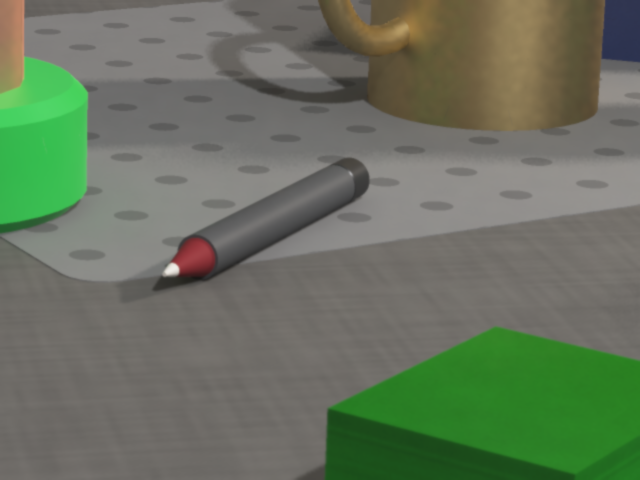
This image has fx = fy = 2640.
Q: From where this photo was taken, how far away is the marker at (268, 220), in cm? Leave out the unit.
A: 70.9
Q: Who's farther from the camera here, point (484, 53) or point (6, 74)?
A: point (484, 53)
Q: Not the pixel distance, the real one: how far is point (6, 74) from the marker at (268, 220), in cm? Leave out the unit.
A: 8.6
